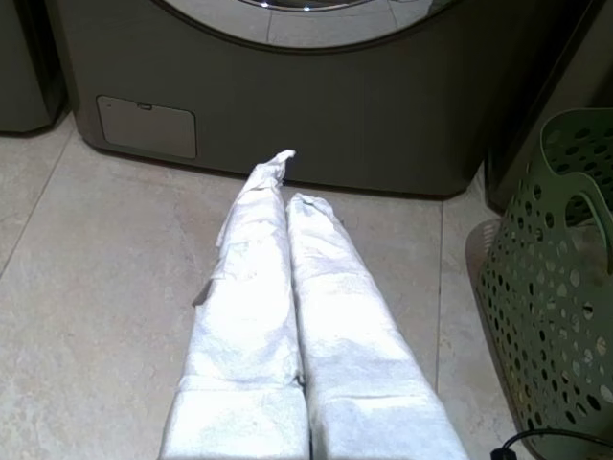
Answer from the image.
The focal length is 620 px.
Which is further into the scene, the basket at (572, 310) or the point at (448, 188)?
the point at (448, 188)
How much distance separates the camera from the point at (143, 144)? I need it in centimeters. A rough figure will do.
approximately 100 cm
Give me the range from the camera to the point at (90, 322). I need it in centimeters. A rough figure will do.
approximately 87 cm
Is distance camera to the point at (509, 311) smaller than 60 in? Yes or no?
yes
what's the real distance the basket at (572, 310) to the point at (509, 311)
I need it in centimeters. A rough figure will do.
approximately 16 cm
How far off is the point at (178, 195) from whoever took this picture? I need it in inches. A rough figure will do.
approximately 40 in
